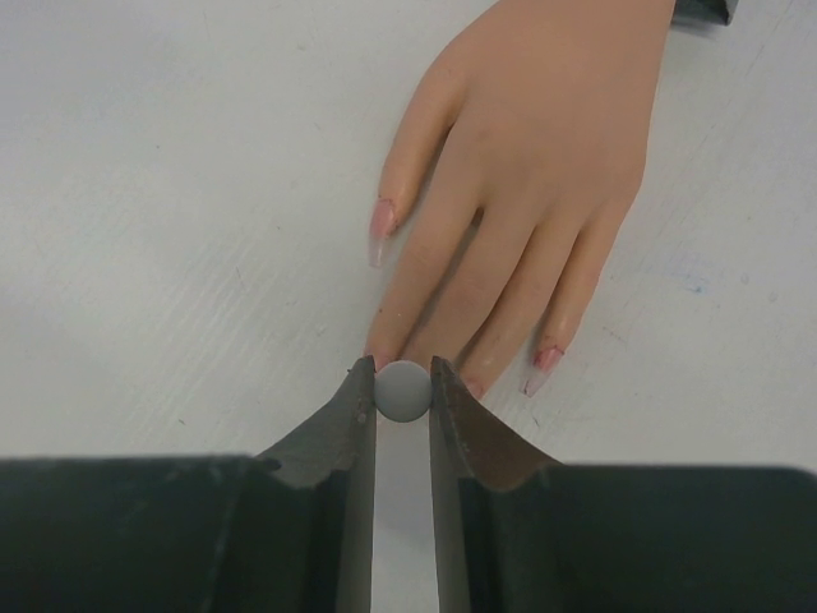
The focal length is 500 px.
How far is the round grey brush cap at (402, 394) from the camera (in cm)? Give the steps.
True size ≈ 1.6 cm
Opposite edges: (402, 360), (402, 422)
Size in pixels = 422 − 360 = 62 px
Distance = focal length × true size ÷ size in pixels = 500 × 1.6 ÷ 62 = 12.9 cm
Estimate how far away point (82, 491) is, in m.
0.033
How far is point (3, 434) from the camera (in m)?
0.183
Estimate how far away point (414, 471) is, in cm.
17.8
